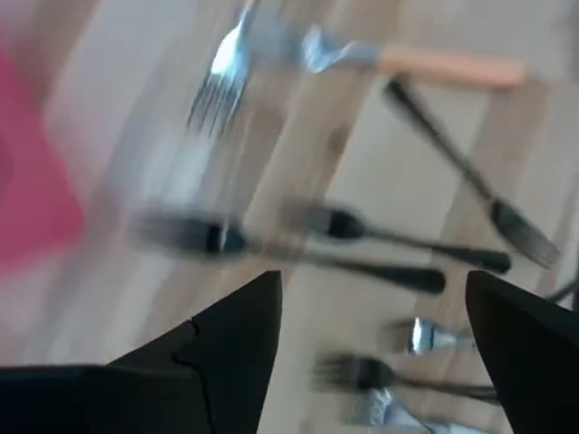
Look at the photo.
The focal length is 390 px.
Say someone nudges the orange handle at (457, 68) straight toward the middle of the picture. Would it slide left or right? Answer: Left.
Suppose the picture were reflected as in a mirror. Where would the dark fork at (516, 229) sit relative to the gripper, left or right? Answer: Left.
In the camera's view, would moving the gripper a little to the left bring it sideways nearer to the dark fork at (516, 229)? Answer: No.
